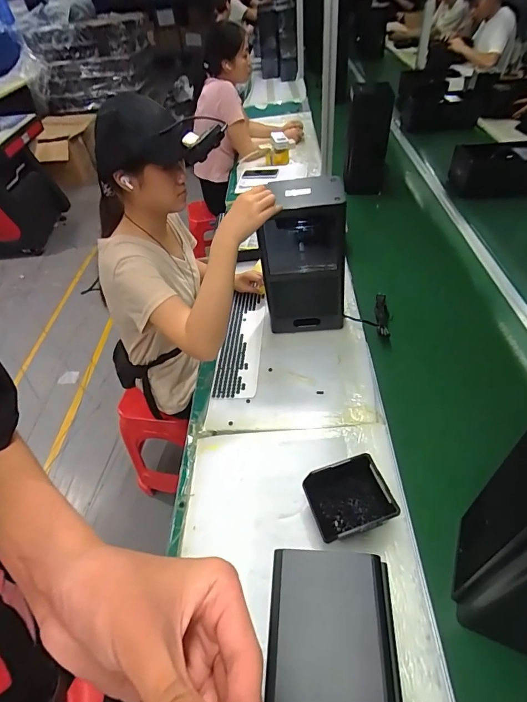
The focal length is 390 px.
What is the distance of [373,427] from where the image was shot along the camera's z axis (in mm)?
821

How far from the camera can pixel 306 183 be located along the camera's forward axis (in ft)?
2.865

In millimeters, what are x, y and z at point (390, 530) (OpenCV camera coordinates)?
(221, 312, 679)

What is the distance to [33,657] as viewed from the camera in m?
0.269

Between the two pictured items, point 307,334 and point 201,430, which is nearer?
point 201,430

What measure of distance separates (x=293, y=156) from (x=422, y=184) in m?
0.672

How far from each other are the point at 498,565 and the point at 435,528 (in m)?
0.624

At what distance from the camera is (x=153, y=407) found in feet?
3.941

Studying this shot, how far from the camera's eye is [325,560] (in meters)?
0.488

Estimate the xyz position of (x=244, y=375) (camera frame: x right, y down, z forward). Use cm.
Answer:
(-4.8, 6.1, 97.1)

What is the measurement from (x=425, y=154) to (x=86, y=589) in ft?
9.158

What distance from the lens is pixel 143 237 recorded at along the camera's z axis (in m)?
0.923

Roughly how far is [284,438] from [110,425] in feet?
4.719

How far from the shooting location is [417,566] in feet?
2.073

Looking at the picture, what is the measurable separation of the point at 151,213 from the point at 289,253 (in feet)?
1.139

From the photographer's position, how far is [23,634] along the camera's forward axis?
0.262m

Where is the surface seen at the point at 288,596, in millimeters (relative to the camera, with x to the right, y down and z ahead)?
(31, 304, 484)

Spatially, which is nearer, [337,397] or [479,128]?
[337,397]

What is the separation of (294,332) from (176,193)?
1.468 ft

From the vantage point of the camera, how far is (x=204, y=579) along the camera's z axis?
0.671ft

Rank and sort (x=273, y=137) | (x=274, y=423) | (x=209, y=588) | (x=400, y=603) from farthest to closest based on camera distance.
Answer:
(x=273, y=137) → (x=274, y=423) → (x=400, y=603) → (x=209, y=588)

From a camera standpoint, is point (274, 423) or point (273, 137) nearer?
point (274, 423)

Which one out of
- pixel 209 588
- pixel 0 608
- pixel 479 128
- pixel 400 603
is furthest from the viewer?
pixel 479 128
